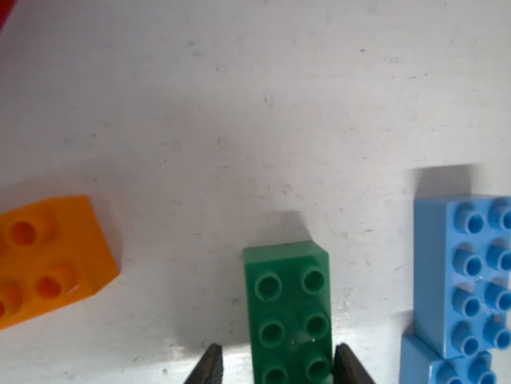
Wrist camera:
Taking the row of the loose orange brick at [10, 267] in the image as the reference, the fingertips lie below it.
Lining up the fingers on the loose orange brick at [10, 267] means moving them 0.081 metres left and 0.041 metres up.
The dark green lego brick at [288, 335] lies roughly 0.010 metres from the fingertips.
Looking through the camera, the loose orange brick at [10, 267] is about 0.074 metres away.
